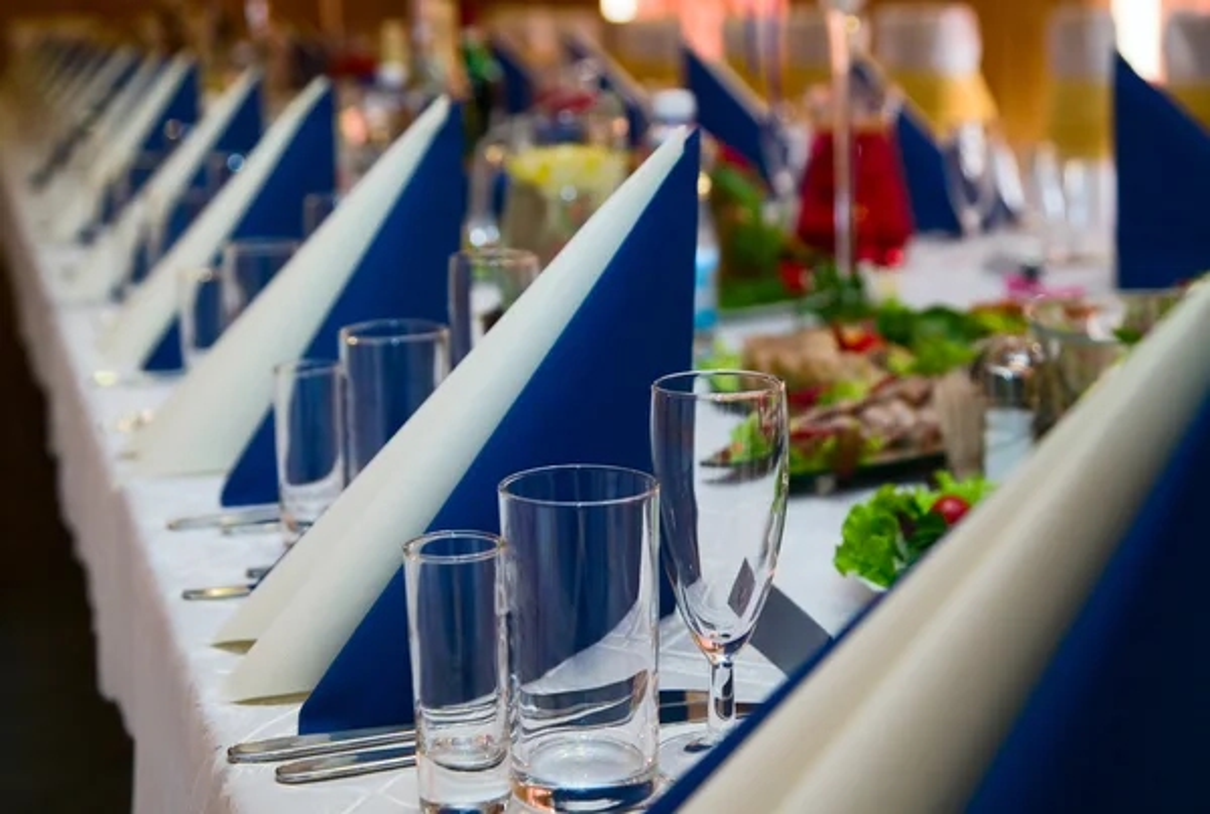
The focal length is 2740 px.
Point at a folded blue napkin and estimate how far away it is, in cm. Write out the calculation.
Position in the image: (549, 434)
Opposite edges: (343, 728), (698, 152)
Size in the image = √((698 − 343)² + (728 − 152)²) = 677 px
True size ≈ 28.2 cm
Distance from the camera = focal length × true size / size in the image = 2740 × 28.2 / 677 = 114.1 cm
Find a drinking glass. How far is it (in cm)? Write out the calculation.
Position in the image: (720, 520)
Opposite edges: (684, 770), (724, 371)
Size in the image = √((724 − 684)² + (770 − 371)²) = 401 px
True size ≈ 14.9 cm
Distance from the camera = focal length × true size / size in the image = 2740 × 14.9 / 401 = 101.8 cm
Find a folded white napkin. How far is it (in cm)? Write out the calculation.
Position in the image: (422, 464)
Opposite edges: (232, 698), (684, 138)
Size in the image = √((684 − 232)² + (698 − 138)²) = 720 px
True size ≈ 29.9 cm
Distance from the camera = focal length × true size / size in the image = 2740 × 29.9 / 720 = 113.8 cm
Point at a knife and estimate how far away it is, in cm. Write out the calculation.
Position in the image: (378, 738)
Opposite edges: (228, 754), (753, 706)
Size in the image = √((753 − 228)² + (754 − 706)²) = 527 px
True size ≈ 20.4 cm
Distance from the camera = focal length × true size / size in the image = 2740 × 20.4 / 527 = 106.1 cm
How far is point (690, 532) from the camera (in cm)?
101.3
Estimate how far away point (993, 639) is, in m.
0.801
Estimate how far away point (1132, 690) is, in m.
0.784
